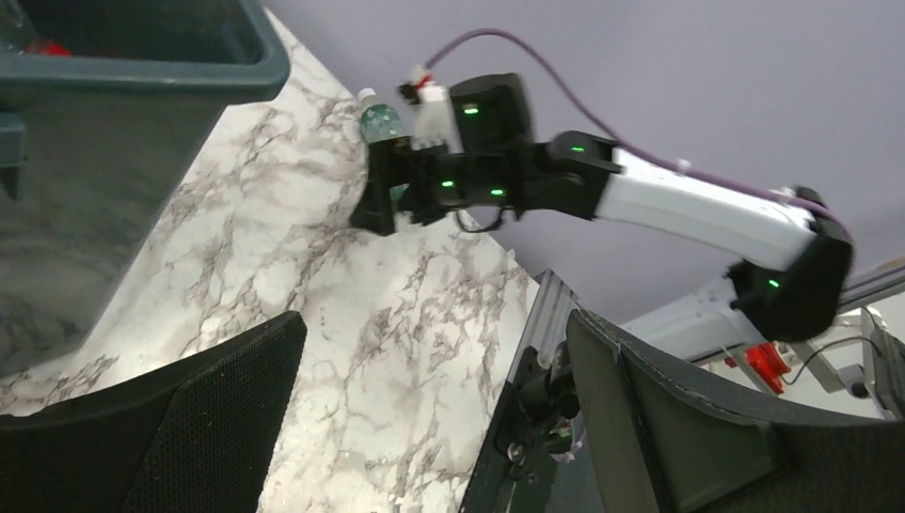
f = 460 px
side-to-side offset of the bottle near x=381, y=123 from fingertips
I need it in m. 0.072 m left.
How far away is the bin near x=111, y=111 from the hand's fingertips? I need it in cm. ~13.2 cm.
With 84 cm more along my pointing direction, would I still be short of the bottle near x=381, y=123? No.
